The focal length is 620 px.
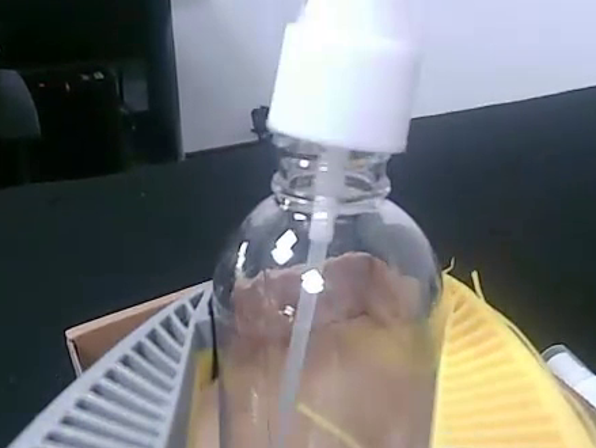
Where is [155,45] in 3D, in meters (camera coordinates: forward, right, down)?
(1.627, -0.380, -0.476)

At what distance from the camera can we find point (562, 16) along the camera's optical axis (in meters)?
0.803

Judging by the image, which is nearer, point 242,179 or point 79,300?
point 79,300

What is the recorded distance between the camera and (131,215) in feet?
1.449

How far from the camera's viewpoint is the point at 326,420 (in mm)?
108

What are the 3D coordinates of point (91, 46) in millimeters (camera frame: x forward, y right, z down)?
(1554, -523, -449)

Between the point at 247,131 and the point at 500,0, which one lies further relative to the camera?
the point at 247,131

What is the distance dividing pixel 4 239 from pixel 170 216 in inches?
4.23

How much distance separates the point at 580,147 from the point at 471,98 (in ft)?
1.587

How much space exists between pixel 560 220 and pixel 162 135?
1.446 metres

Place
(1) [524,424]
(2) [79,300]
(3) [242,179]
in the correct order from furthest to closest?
(3) [242,179] > (2) [79,300] > (1) [524,424]

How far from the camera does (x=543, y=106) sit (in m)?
0.632

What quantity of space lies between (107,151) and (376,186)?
152.2cm

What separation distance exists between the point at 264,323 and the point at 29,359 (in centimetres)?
25.3

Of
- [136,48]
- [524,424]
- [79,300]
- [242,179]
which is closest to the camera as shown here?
[524,424]

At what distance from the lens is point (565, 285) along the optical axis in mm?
387

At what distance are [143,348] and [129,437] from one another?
20 millimetres

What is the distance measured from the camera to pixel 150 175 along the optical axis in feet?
1.604

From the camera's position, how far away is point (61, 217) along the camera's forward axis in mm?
436

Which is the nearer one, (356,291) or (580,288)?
(356,291)

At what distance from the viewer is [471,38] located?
97.6 cm

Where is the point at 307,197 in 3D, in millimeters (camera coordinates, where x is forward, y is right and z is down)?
(109, 2, -5)

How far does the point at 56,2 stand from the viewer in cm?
146.6
